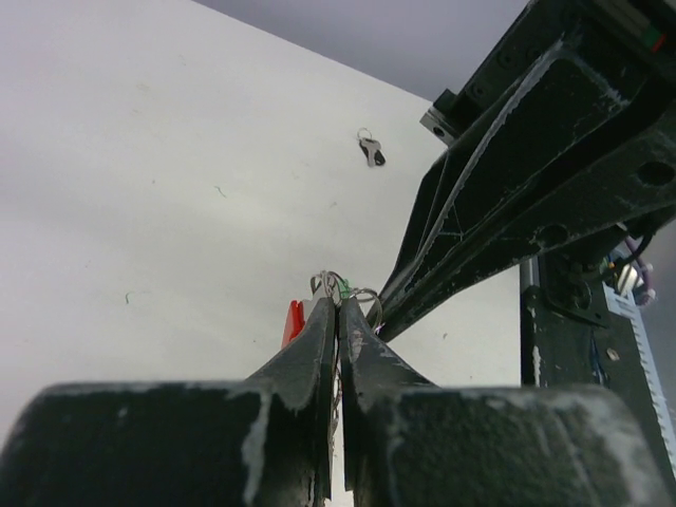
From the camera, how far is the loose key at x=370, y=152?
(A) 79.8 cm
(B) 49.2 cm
(B) 49.2 cm

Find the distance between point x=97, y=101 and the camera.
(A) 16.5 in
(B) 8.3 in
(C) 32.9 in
(A) 16.5 in

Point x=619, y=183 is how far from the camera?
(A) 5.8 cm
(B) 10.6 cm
(B) 10.6 cm

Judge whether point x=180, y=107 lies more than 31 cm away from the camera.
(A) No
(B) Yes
(B) Yes

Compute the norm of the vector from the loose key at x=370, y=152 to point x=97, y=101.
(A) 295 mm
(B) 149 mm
(A) 295 mm

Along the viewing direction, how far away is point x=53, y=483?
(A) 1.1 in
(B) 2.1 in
(A) 1.1 in

